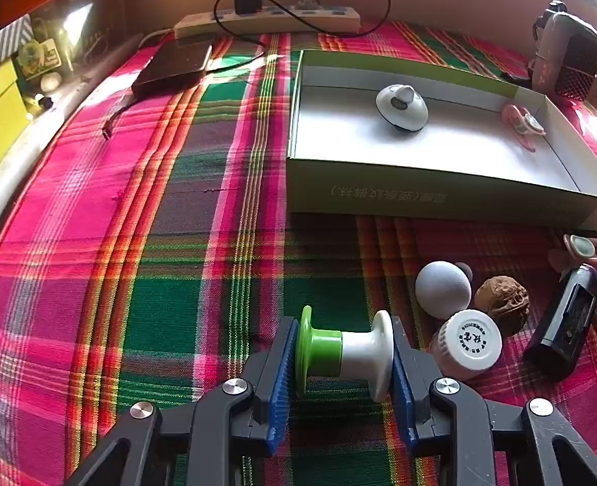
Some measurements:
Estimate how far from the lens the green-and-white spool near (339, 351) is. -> About 9.9 cm.
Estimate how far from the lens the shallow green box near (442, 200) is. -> About 14.8 cm.
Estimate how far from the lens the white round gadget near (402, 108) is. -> About 19.9 cm.
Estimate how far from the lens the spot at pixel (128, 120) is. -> About 22.6 cm.
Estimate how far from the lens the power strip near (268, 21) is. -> About 34.1 cm.
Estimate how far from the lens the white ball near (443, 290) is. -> About 11.6 cm.
